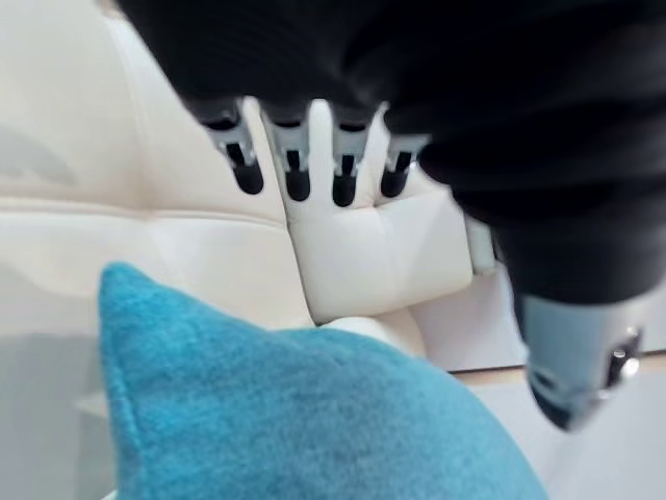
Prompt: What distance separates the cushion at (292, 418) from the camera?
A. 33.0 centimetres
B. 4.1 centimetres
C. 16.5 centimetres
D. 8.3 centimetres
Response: D. 8.3 centimetres

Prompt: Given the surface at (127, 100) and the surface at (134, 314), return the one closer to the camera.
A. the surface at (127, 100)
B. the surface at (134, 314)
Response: B. the surface at (134, 314)

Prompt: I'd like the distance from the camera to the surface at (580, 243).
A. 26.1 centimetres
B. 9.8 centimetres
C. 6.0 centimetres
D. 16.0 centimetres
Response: C. 6.0 centimetres

